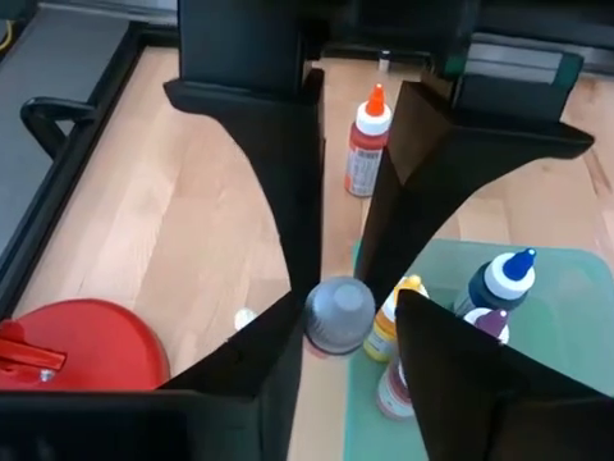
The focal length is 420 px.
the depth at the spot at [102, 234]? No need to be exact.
Approx. 15 in.
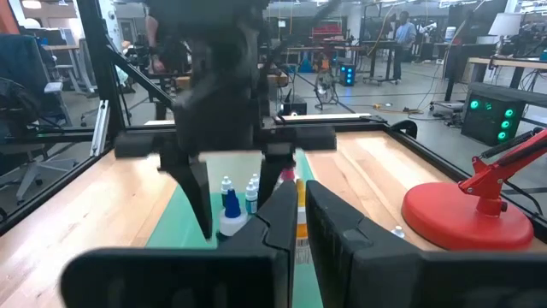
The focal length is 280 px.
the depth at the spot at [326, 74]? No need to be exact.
Approx. 172 in.
